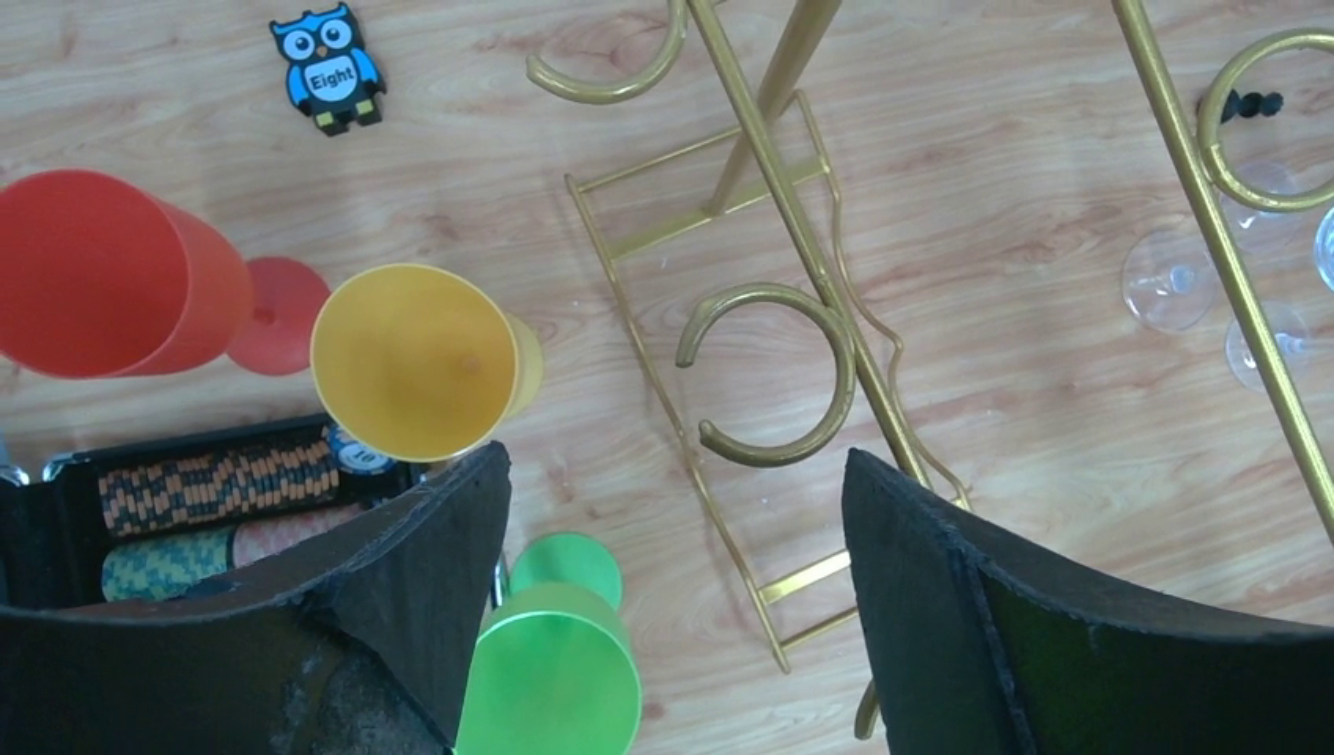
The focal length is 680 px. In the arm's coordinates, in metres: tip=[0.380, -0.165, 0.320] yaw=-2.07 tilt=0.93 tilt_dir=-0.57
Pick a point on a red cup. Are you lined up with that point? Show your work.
Red cup: pixel (126, 294)
Where the gripper would land if lowered vertically: (631, 424)
Offset right in the image ≈ -0.251 m
Offset up in the image ≈ 0.063 m
Image right, in the arm's axes = (cos(yaw), sin(yaw)) = (cos(-2.07), sin(-2.07)) = (-0.479, -0.878)
Image up, in the arm's axes = (-sin(yaw), cos(yaw)) = (0.878, -0.479)
Move = offset right * image right + offset up * image up = -0.251 * (-0.479, -0.878) + 0.063 * (0.878, -0.479) = (0.176, 0.190) m
Target = tip + move = (0.380, -0.165) + (0.176, 0.190) = (0.556, 0.025) m
Length of the move = sqrt(0.176^2 + 0.190^2) = 0.259 m
Lined up (within 0.02 m)? 0.259 >= 0.02, so no
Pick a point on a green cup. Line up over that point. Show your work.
Green cup: pixel (567, 559)
Where the gripper would land if lowered vertically: (631, 424)
Offset right in the image ≈ -0.041 m
Offset up in the image ≈ -0.090 m
Image right, in the arm's axes = (cos(yaw), sin(yaw)) = (cos(-2.07), sin(-2.07)) = (-0.479, -0.878)
Image up, in the arm's axes = (-sin(yaw), cos(yaw)) = (0.878, -0.479)
Move = offset right * image right + offset up * image up = -0.041 * (-0.479, -0.878) + (-0.090) * (0.878, -0.479) = (-0.059, 0.079) m
Target = tip + move = (0.380, -0.165) + (-0.059, 0.079) = (0.321, -0.086) m
Length of the move = sqrt((-0.059)^2 + 0.079^2) = 0.099 m
Lined up before moving (within 0.02 m)? 0.099 >= 0.02, so no
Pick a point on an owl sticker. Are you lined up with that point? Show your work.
Owl sticker: pixel (335, 82)
Where the gripper would land if lowered vertically: (631, 424)
Offset right in the image ≈ -0.185 m
Offset up in the image ≈ 0.208 m
Image right, in the arm's axes = (cos(yaw), sin(yaw)) = (cos(-2.07), sin(-2.07)) = (-0.479, -0.878)
Image up, in the arm's axes = (-sin(yaw), cos(yaw)) = (0.878, -0.479)
Move = offset right * image right + offset up * image up = -0.185 * (-0.479, -0.878) + 0.208 * (0.878, -0.479) = (0.271, 0.063) m
Target = tip + move = (0.380, -0.165) + (0.271, 0.063) = (0.651, -0.102) m
Length of the move = sqrt(0.271^2 + 0.063^2) = 0.278 m
Lined up (within 0.02 m)? 0.278 >= 0.02, so no
